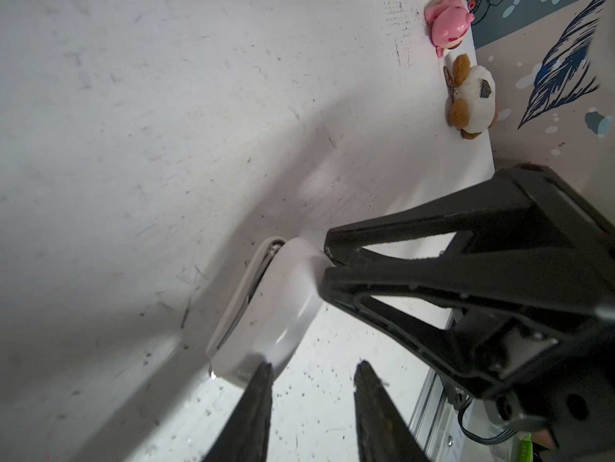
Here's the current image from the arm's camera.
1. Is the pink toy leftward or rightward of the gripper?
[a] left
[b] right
b
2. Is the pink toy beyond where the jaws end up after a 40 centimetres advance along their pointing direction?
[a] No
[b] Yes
a
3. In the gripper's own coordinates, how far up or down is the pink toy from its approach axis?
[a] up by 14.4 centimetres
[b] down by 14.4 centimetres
a
